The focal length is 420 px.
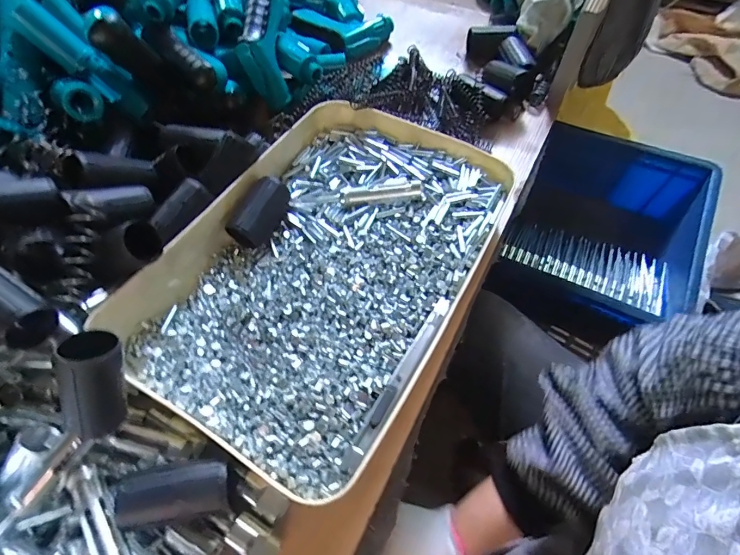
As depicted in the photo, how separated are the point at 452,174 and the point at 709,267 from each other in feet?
2.041

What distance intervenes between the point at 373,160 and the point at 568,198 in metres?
0.567

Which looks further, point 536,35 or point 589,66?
point 589,66

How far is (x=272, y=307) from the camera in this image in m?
0.342

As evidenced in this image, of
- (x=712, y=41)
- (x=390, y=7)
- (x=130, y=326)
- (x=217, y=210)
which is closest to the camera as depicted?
(x=130, y=326)

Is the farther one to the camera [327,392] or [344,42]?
[344,42]

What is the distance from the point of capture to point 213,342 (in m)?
0.328

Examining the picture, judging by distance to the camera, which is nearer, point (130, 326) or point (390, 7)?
point (130, 326)

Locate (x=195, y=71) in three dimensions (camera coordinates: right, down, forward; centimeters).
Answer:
(-17.4, -20.6, 41.7)

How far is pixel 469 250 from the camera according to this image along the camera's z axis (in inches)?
13.67

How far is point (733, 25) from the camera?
144.5cm

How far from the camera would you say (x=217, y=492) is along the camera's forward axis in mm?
243

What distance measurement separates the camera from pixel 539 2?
0.500 meters

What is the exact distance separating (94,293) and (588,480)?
40.0 cm

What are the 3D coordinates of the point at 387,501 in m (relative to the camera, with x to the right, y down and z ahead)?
(0.012, 0.155, 0.289)

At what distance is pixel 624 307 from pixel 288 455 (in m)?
0.495

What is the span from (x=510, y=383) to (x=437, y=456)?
353 mm

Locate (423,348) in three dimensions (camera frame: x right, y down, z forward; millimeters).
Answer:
(38, 50, 296)

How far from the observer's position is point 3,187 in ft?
1.004

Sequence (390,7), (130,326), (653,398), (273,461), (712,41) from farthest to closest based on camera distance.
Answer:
(712,41) → (390,7) → (130,326) → (653,398) → (273,461)

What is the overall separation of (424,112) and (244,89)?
0.205 m

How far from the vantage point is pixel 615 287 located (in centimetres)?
61.5

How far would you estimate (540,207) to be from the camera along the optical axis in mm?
884
